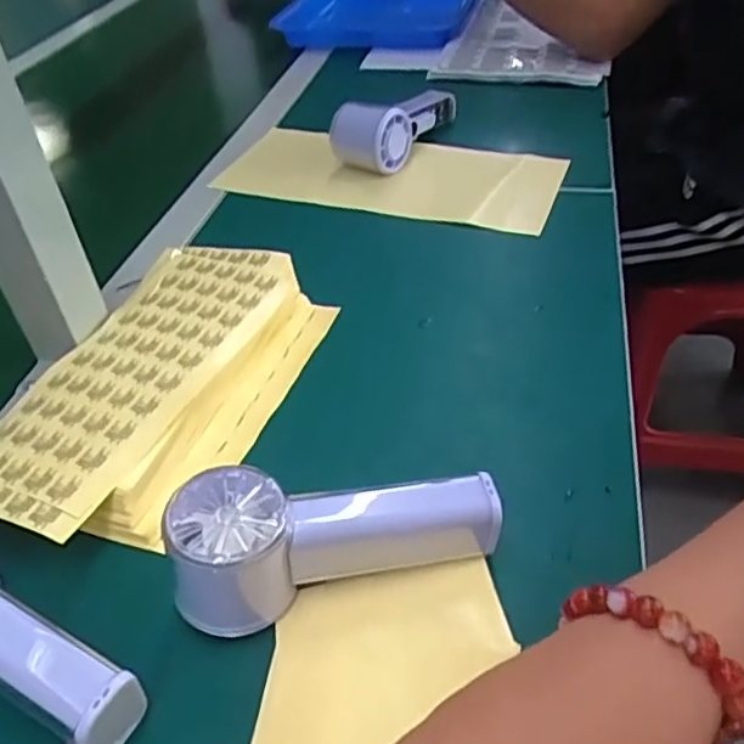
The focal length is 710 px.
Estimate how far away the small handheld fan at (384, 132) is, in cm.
70.2
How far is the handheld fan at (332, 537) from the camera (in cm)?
32.9
